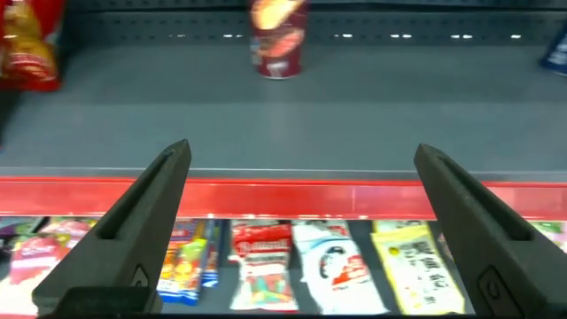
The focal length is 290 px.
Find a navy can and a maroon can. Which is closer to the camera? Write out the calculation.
Navy can: pixel (554, 61), depth: about 35.1 cm
Maroon can: pixel (278, 16), depth: about 29.2 cm
Compare the depths: 29.2 < 35.1
Answer: maroon can
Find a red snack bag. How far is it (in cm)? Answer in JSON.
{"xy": [32, 17], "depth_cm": 30.9}
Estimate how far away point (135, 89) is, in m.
0.326
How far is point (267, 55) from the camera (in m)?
0.316
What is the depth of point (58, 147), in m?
0.260
